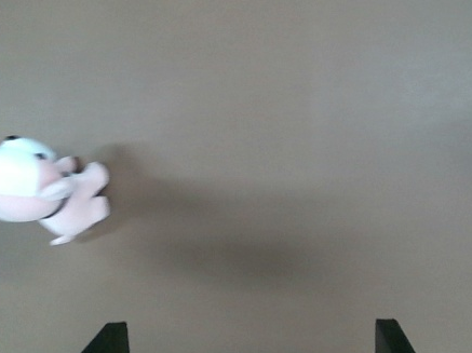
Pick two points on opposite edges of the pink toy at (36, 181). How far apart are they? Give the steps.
True span ~ 10.0 cm
Opposite edges: (24, 220), (48, 148)
Span in pixels = sqrt((48 - 24)**2 + (220 - 148)**2) = 76 px
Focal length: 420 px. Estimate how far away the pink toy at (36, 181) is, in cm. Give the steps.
Distance = focal length * true span / span in pixels = 420 * 10.0 / 76 = 55.3 cm
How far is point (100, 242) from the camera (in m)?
0.688
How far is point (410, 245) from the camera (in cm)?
58.5
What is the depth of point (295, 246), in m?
0.620
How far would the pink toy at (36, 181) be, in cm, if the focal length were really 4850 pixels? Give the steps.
Distance = focal length * true span / span in pixels = 4850 * 10.0 / 76 = 638.2 cm
